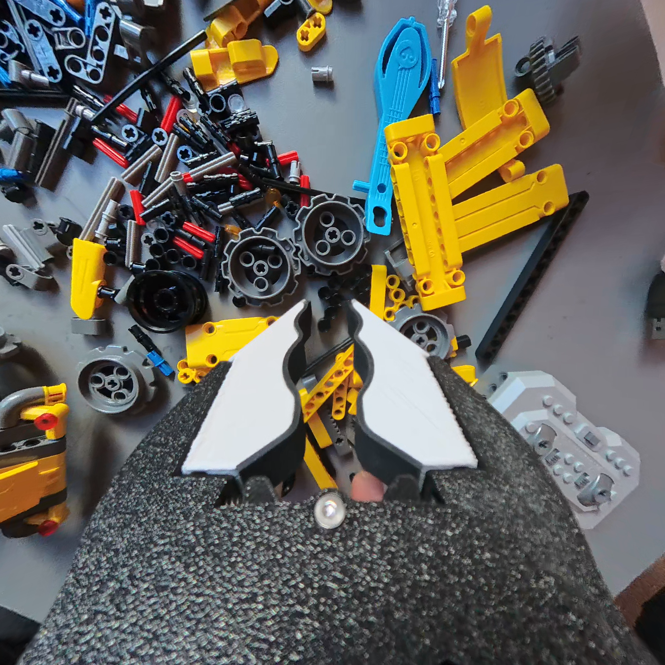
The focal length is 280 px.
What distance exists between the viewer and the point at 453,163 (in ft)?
0.47

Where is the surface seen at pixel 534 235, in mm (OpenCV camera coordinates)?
(116, -56, 160)

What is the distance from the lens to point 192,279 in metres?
0.15

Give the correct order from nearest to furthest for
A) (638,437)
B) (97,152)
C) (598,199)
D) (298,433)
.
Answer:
(298,433) → (97,152) → (598,199) → (638,437)

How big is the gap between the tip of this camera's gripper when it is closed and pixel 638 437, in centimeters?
23.0

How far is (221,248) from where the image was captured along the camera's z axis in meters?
0.14

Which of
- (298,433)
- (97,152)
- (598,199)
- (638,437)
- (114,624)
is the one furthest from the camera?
(638,437)

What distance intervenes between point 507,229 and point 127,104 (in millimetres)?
199

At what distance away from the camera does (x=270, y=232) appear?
0.467 feet

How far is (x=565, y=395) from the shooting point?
144 millimetres

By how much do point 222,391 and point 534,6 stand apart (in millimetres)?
228

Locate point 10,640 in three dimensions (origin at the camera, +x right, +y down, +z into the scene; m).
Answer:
(-0.347, 0.331, 0.300)

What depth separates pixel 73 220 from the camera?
0.14m

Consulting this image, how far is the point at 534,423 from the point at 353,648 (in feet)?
0.47

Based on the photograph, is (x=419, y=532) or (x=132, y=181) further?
(x=132, y=181)

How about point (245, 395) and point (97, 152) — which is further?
point (97, 152)

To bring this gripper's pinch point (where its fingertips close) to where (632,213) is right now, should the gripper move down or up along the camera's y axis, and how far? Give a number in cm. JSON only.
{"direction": "up", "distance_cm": 5.5}

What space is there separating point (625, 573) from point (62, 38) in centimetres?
47.1

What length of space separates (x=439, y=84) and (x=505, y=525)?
0.18 m

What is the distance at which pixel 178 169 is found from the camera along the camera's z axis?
0.460 feet

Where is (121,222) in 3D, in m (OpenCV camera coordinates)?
(-0.108, -0.056, 0.142)

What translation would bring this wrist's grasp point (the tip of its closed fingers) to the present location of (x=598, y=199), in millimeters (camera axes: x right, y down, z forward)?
(151, -61, 5)

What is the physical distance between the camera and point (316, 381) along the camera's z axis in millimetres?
161

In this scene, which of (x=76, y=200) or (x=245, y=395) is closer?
(x=245, y=395)

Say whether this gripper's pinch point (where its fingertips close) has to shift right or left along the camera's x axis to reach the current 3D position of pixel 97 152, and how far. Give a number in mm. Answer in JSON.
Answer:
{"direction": "left", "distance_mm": 114}

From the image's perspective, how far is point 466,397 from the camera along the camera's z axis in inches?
3.19

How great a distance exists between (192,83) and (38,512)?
0.752 ft
